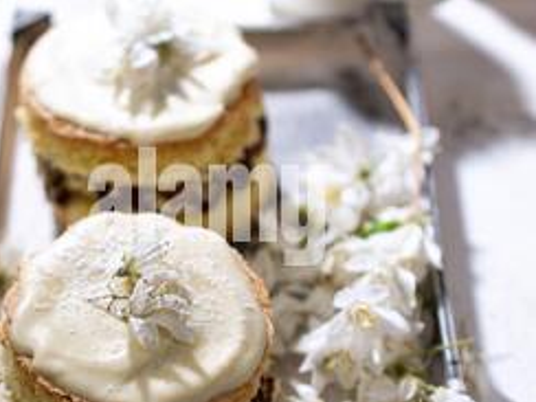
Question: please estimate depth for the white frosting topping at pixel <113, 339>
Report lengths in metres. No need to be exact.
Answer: 0.75 m.

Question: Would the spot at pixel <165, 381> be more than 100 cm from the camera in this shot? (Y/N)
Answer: N.

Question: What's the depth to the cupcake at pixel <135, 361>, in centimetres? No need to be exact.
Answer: 74 cm.

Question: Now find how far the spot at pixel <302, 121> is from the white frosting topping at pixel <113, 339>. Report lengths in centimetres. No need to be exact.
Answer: 19 cm.

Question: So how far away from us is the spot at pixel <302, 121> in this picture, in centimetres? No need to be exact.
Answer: 92 cm.

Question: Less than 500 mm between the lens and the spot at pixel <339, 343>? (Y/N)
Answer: N.

